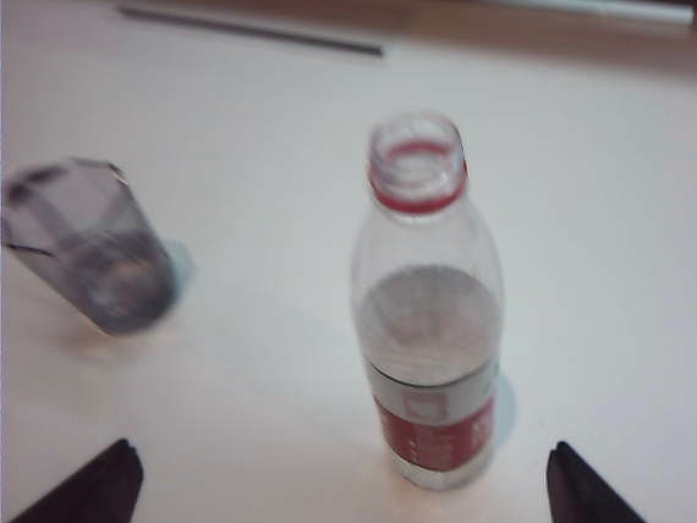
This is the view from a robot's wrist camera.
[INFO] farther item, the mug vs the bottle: The mug
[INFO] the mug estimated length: 0.129 metres
